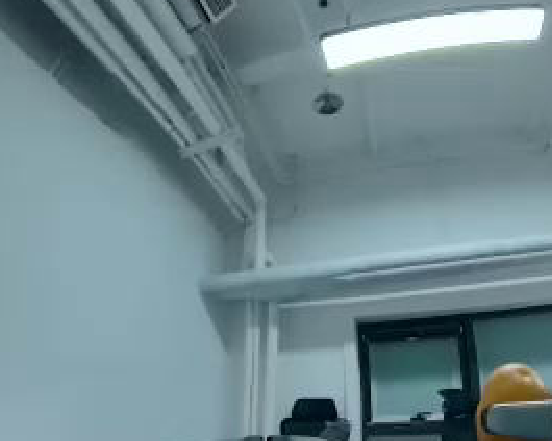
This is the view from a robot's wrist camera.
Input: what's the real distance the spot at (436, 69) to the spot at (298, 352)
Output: 8.3 ft
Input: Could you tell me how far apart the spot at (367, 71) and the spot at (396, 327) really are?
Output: 6.9 ft
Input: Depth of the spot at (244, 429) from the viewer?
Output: 6.6 ft
